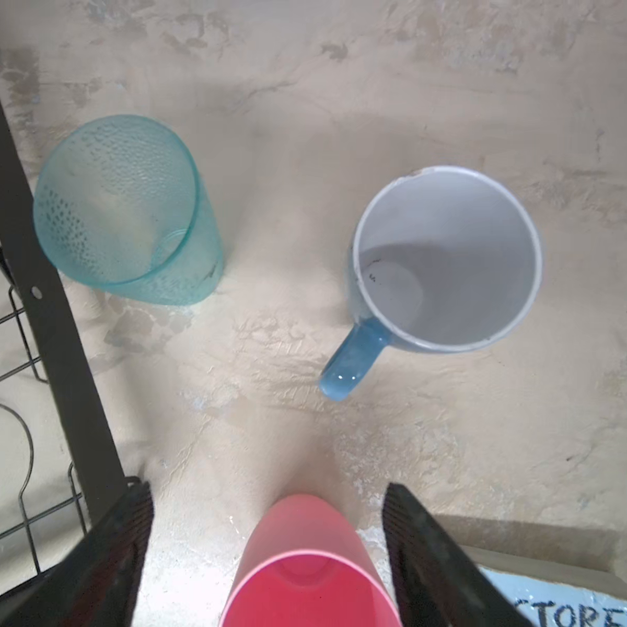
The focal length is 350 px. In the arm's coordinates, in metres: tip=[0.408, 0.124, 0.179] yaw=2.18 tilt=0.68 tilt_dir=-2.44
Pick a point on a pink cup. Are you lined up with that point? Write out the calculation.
Pink cup: at (305, 580)
Going straight down, the gripper lands at: (283, 436)
Offset right in the image ≈ 0.015 m
Offset up in the image ≈ -0.085 m
Image right, in the arm's axes = (cos(yaw), sin(yaw)) = (cos(2.18), sin(2.18)) = (-0.572, 0.820)
Image up, in the arm's axes = (-sin(yaw), cos(yaw)) = (-0.820, -0.572)
Move = offset right × image right + offset up × image up = 0.015 × (-0.572, 0.820) + (-0.085) × (-0.820, -0.572) = (0.061, 0.061) m
New position = tip + move = (0.408, 0.124) + (0.061, 0.061) = (0.469, 0.185) m
Length of the move = √(0.061² + 0.061²) = 0.086 m
Lined up (within 0.02 m)? 0.086 ≥ 0.02, so no
